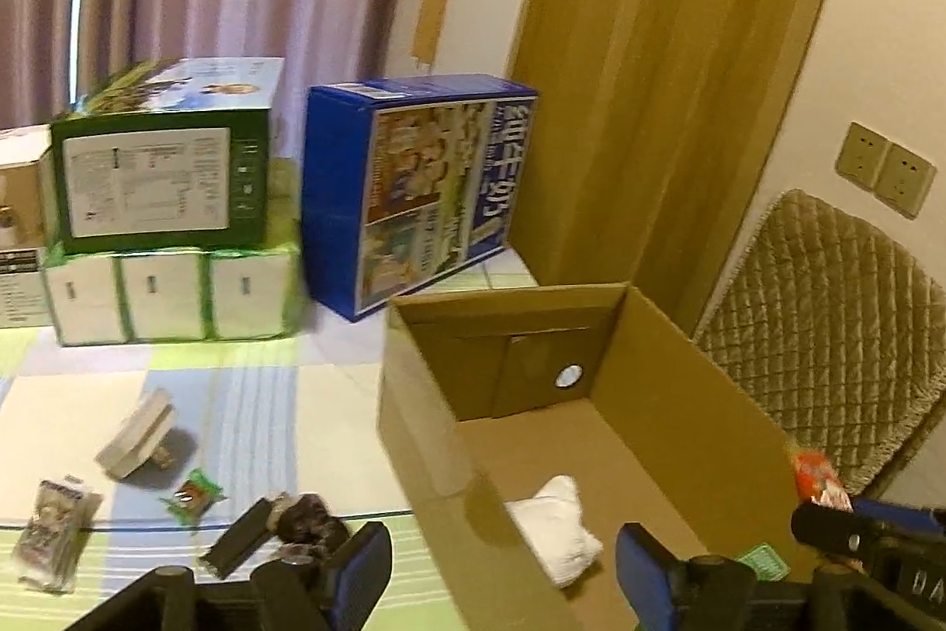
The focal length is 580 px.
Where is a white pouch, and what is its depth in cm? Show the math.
Pixel: (556, 529)
Edges: (538, 491), (582, 574)
Span in the image = sqrt((582 - 538)^2 + (574 - 491)^2) = 94 px
Physical span: about 6.3 cm
Depth = focal length * physical span / span in the image = 580 * 6.3 / 94 = 38.9 cm
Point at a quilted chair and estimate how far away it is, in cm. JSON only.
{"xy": [840, 334], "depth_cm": 73.0}
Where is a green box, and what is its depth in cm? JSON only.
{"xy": [164, 157], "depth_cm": 38.6}
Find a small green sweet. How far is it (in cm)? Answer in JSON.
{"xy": [195, 494], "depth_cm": 36.3}
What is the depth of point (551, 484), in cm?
40.4
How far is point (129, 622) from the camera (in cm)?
7.3
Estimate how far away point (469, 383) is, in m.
0.471
